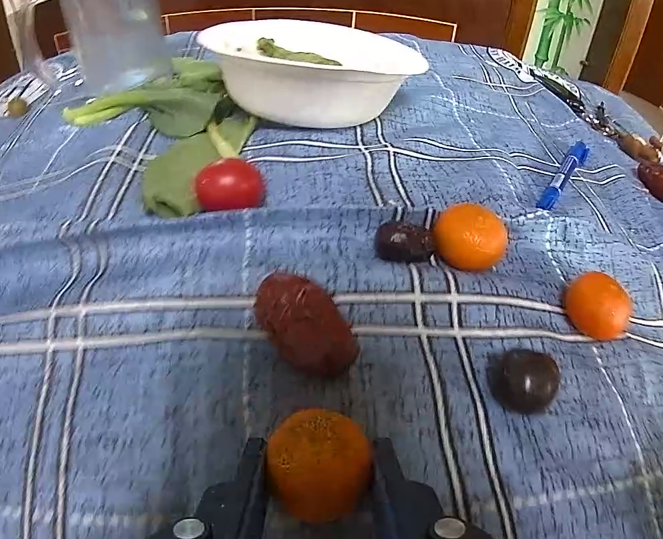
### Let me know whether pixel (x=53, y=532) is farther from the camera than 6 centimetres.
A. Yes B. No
A

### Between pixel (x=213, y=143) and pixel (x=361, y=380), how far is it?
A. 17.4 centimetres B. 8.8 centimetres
A

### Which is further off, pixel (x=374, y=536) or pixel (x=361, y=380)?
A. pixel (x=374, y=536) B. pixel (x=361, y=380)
B

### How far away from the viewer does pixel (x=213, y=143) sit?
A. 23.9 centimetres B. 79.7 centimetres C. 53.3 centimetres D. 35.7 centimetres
A

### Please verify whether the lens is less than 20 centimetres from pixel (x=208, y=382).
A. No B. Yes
B

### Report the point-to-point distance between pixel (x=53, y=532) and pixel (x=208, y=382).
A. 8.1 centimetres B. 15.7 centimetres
A

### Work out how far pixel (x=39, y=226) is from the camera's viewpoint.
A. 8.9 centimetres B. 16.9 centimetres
B

